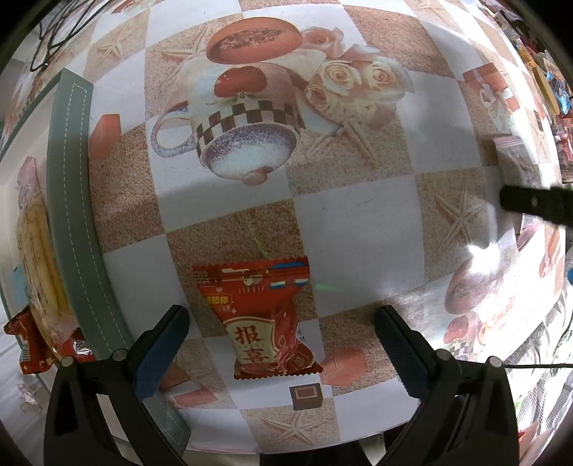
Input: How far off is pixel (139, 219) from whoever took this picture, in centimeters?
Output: 16.6 cm.
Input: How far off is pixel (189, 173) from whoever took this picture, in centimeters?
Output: 15.9 cm.
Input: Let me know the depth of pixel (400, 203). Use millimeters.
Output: 162 mm.
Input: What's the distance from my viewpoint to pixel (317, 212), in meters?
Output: 0.164 m.
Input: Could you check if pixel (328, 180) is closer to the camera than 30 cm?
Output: Yes.
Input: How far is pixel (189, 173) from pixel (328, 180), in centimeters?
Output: 10.9 cm.
